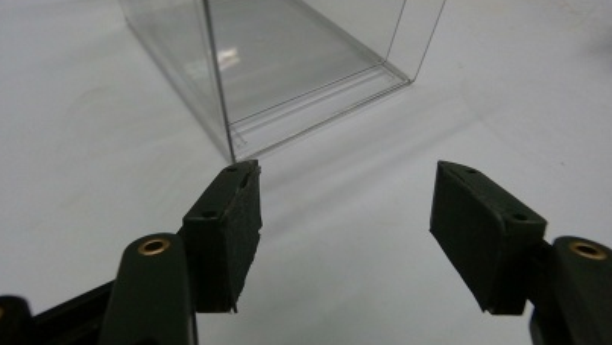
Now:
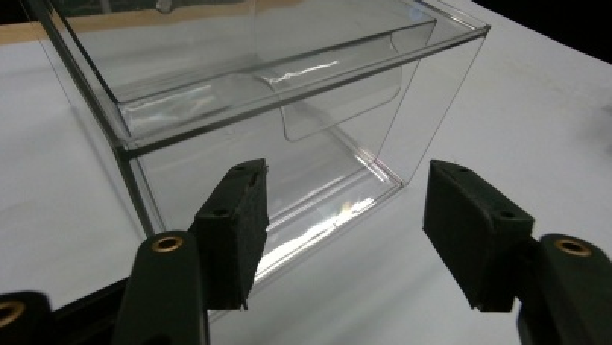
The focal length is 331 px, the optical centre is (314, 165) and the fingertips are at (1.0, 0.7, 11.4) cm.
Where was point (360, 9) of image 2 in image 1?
out of view
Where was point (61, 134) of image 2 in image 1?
[120, 43]
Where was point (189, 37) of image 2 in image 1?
out of view
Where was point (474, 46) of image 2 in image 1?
out of view
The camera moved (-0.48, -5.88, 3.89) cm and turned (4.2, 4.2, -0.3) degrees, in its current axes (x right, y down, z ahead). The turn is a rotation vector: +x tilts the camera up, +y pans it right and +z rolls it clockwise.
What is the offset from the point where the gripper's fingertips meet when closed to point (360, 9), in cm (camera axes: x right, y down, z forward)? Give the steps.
Same point in image 1: out of view, so can't triangulate
Estimated depth ≈ 19.1 cm
Right of the camera = (x − centre x) × depth / focal length = (360 − 314) × 19.1 / 331 = 2.7 cm
Down from the camera = (y − centre y) × depth / focal length = (9 − 165) × 19.1 / 331 = -9.0 cm
From the fingertips = (right, down, depth) − fingertips = (2.7, -9.0, 19.1) − (1.0, 0.7, 11.4) = (1.7, -9.7, 7.7) cm
If I closed now, would that point be between the fingertips? no
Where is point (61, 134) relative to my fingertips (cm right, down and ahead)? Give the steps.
Same point in image 1: (120, 43)
Lens distortion: small
Without the rotation = (120, 43) rotated by (-4.2, -4.2, 0.3) degrees = (92, 64)
Shift in y = 64 − 134 = -70 px
Pixels from centre = 64 − 165 = -101 px
Depth = (focal length × move down − pixels from centre × move ahead) / shift = (331 × (-5.88) − (-101) × 3.89) / (-70) = (-1946.28 − (-392.89)) / (-70) = -1553.39 / (-70) = 22.2 cm
Right of the camera ≈ -17.2 cm
Down from the camera ≈ -2.1 cm
From the fingertips = (right, down, depth) − fingertips = (-17.2, -2.1, 22.2) − (1.0, 0.7, 11.4) = (-18.2, -2.8, 10.8) cm
If I closed now, would that point be between the fingertips? no
